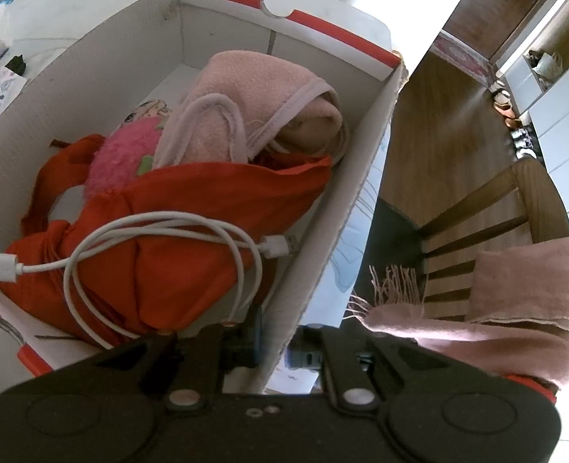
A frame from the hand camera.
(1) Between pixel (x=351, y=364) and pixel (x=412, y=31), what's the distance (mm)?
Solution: about 1370 mm
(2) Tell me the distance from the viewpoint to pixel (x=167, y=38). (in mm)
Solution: about 244 mm
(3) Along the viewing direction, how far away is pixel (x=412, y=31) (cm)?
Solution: about 96.3 cm
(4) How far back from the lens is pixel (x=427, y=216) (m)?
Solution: about 1.226 m
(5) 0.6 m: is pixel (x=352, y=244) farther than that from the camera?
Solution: no
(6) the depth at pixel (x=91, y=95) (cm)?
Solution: about 19.2 cm
